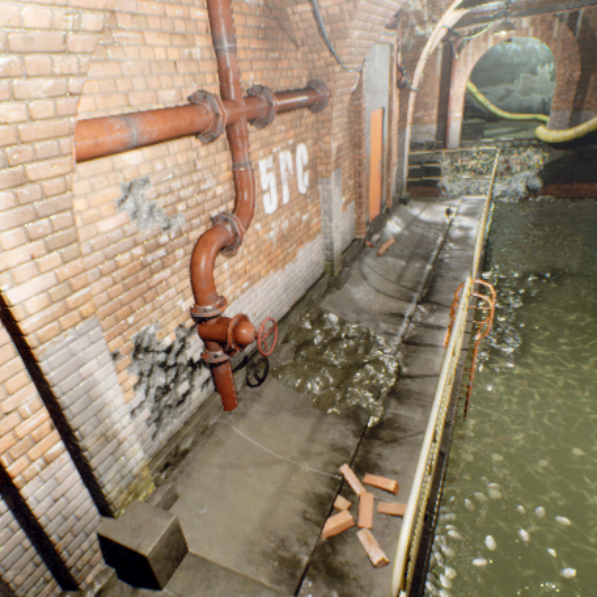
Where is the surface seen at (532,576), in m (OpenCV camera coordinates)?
(4.39, 5.28, 7.70)

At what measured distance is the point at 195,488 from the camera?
140 inches

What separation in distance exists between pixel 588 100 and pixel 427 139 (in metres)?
5.61

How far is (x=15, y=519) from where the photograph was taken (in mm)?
2428

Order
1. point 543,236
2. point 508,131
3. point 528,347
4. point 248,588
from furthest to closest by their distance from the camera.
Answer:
point 508,131 → point 543,236 → point 528,347 → point 248,588

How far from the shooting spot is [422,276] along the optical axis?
8005 millimetres

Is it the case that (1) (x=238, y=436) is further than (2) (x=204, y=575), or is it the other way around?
(1) (x=238, y=436)

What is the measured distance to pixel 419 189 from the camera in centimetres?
1830

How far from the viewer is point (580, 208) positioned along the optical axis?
15.2 meters

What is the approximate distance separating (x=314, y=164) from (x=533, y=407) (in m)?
9.84

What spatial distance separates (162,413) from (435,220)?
9186mm

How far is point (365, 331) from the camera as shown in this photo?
5776 millimetres

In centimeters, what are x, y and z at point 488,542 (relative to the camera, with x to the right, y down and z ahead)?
(211, 274, 455)

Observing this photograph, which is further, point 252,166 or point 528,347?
point 528,347

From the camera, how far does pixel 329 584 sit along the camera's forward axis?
10.1ft

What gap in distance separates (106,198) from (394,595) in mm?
3000

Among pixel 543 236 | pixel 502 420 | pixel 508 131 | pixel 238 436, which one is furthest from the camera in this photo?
pixel 508 131

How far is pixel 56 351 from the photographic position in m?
2.38

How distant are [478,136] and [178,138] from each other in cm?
2253

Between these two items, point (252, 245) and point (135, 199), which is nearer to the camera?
point (135, 199)

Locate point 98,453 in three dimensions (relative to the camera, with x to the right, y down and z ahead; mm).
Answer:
(-1397, 1088, 2728)

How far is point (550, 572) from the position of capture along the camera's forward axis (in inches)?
307

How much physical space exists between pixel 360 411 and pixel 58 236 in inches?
141
